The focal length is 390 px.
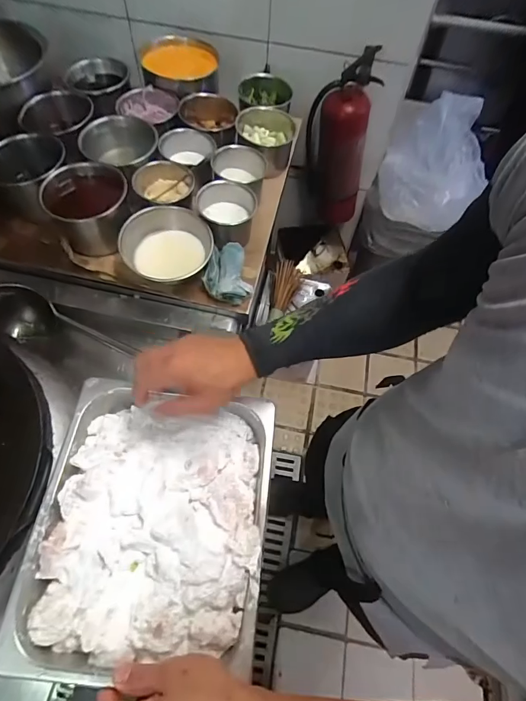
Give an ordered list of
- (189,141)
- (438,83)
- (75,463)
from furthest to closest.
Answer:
(438,83) > (189,141) > (75,463)

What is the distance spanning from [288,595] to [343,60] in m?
1.51

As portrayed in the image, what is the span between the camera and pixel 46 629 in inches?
16.41

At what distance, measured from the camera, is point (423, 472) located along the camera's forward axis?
336mm

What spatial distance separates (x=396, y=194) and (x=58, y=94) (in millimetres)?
918

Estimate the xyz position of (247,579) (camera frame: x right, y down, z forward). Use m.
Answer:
(-0.017, 0.262, 0.446)

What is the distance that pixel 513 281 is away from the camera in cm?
24.7

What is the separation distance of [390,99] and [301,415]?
104.5cm

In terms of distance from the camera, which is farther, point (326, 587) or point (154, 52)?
point (326, 587)

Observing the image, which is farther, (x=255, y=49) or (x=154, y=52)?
(x=255, y=49)

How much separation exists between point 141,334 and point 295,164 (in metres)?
0.79

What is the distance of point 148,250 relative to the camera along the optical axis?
0.72 metres

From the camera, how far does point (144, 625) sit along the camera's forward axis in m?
0.42

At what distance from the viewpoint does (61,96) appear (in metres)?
0.85

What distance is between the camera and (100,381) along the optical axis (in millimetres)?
527

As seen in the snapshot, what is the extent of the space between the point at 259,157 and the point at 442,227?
2.160 feet

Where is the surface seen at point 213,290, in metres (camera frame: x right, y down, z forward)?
(-0.094, -0.113, 0.741)

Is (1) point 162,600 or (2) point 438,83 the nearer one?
(1) point 162,600

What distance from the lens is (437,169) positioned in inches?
44.31

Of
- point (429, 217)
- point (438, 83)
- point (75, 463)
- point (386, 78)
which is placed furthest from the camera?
point (438, 83)

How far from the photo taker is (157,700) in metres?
0.35

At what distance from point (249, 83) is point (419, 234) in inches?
26.39

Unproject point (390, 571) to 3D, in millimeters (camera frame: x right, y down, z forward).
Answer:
(126, 219, 388)
